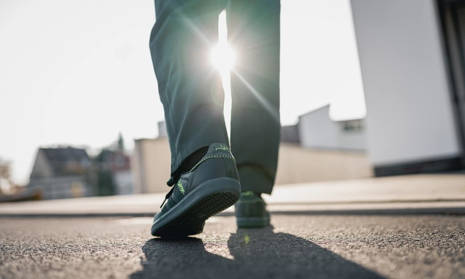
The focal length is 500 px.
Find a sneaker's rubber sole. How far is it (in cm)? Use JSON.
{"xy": [197, 208], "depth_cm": 89.5}
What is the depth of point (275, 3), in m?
1.193
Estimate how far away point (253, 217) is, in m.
1.161
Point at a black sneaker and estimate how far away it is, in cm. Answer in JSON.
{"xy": [199, 195], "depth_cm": 87.2}
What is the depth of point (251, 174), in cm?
118.1
